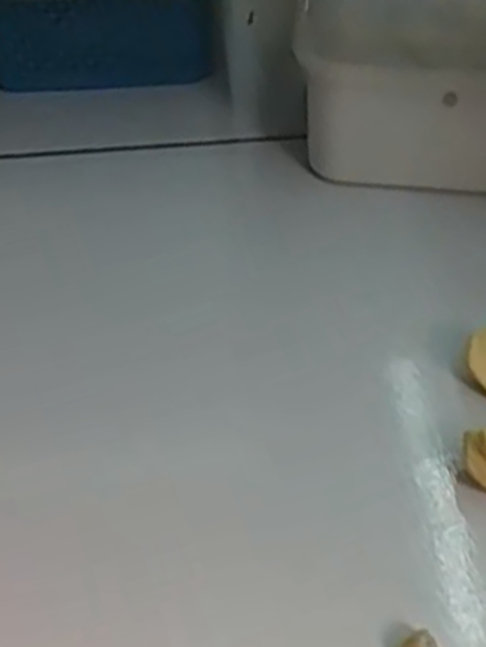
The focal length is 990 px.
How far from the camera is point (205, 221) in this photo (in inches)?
20.80

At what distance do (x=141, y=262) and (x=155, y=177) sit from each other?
5.3 cm

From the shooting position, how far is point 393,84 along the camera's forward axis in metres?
0.440

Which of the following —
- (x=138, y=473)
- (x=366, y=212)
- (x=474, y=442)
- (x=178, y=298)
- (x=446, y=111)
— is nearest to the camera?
(x=474, y=442)

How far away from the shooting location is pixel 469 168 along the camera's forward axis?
18.55 inches

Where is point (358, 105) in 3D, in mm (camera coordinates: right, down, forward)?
(54, -101, 453)

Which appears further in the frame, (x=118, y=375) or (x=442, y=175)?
(x=118, y=375)

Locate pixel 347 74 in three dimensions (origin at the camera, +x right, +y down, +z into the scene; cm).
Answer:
(4.7, -11.2, 43.9)

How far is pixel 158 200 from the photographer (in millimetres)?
532

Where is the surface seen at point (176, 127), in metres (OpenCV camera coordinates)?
(-0.036, -0.105, 0.524)

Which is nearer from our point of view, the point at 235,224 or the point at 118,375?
the point at 235,224

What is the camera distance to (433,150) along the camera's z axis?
18.41 inches

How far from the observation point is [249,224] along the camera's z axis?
52.2cm

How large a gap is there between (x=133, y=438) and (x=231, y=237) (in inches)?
6.71

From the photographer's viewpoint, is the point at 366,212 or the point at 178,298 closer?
the point at 366,212

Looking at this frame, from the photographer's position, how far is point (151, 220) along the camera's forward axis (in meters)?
0.540

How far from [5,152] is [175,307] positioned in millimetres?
130

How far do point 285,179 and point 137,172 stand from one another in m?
0.082

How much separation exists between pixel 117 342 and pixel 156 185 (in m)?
0.116

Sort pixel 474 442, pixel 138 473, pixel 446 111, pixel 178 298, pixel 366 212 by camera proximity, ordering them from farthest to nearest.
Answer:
pixel 138 473 > pixel 178 298 > pixel 366 212 > pixel 446 111 > pixel 474 442

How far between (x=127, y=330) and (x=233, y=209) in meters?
0.115

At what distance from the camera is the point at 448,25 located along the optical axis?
412 mm

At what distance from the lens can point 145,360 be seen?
1.972ft
